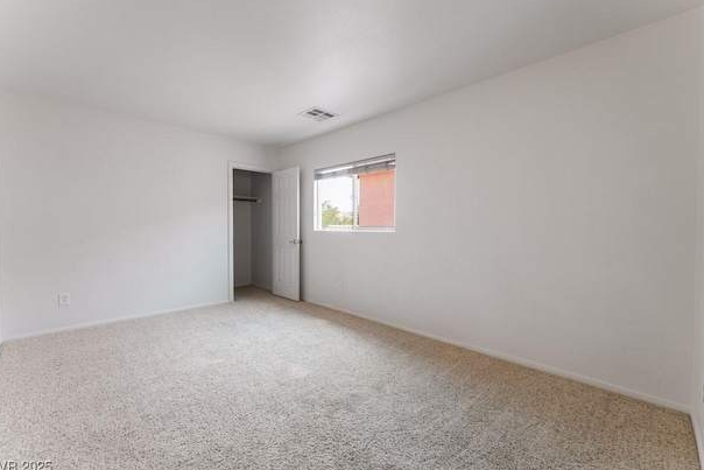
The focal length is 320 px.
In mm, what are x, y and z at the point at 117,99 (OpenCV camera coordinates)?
(-2393, -1382, 3309)

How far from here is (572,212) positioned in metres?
2.30

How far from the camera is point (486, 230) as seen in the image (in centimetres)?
276

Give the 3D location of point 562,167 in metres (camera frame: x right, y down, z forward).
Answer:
(1.57, -0.50, 2.34)

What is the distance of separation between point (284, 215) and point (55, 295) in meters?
2.74

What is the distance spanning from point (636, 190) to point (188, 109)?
4.10m

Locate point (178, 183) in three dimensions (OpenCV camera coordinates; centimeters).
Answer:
(-226, -67, 423)

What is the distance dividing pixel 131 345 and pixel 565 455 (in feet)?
11.2

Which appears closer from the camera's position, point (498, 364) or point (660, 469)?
point (660, 469)

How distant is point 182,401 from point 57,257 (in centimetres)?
254

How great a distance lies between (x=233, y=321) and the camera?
12.4ft

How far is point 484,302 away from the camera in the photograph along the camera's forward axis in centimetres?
279

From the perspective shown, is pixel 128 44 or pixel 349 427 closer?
pixel 349 427

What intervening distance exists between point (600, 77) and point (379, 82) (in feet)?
5.38

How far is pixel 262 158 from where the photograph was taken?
508 cm

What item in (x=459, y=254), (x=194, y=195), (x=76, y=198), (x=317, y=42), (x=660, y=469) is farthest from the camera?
(x=194, y=195)

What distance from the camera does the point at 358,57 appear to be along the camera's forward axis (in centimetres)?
242

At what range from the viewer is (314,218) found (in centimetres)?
461

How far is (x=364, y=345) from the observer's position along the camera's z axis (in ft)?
9.86

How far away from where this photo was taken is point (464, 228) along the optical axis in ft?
9.55

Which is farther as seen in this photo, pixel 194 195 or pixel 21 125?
pixel 194 195

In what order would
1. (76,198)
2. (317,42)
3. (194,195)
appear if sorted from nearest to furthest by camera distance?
(317,42)
(76,198)
(194,195)

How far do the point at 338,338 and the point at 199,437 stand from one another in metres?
1.63
